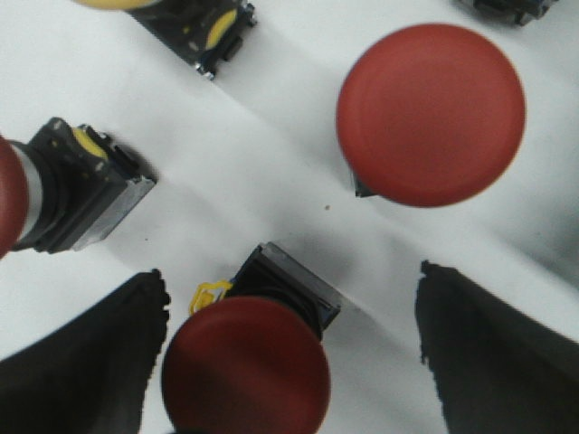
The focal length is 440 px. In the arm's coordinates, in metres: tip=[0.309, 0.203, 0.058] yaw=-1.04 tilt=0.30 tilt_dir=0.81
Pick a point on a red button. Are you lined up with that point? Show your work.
Red button: at (247, 366)
Spot straight below the gripper: (288, 325)
Gap right in the image ≈ -0.008 m
Gap up in the image ≈ -0.004 m
Image right, in the arm's axes = (cos(yaw), sin(yaw)) = (cos(-1.04), sin(-1.04)) = (0.506, -0.862)
Image up, in the arm's axes = (-sin(yaw), cos(yaw)) = (0.862, 0.506)
Move = gap right × image right + gap up × image up = -0.008 × (0.506, -0.862) + (-0.004) × (0.862, 0.506) = (-0.007, 0.005) m
Goal = tip + move = (0.309, 0.203) + (-0.007, 0.005) = (0.302, 0.208) m
Length of the move = √((-0.007)² + 0.005²) = 0.009 m
Lined up (within 0.02 m)? 0.009 < 0.02, so yes
